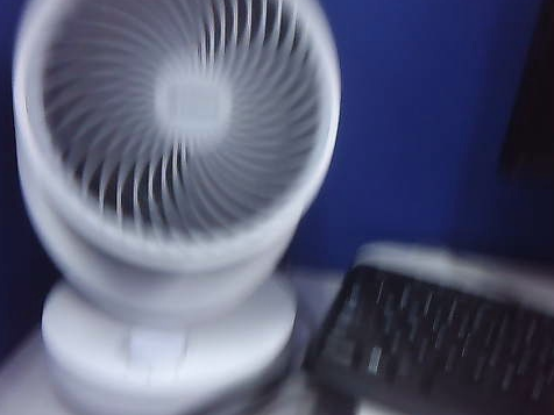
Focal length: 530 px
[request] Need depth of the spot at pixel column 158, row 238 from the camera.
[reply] 33.1 cm or so.
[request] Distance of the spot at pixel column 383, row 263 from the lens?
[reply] Estimated at 45.9 cm.
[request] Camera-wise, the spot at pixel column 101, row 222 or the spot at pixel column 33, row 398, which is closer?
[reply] The spot at pixel column 101, row 222, by the look of it.
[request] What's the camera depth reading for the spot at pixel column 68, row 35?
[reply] I'd estimate 30.4 cm.
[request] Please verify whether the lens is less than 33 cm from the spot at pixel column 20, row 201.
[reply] No
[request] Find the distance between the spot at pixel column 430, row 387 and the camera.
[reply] It's roughly 33.8 cm from the lens.
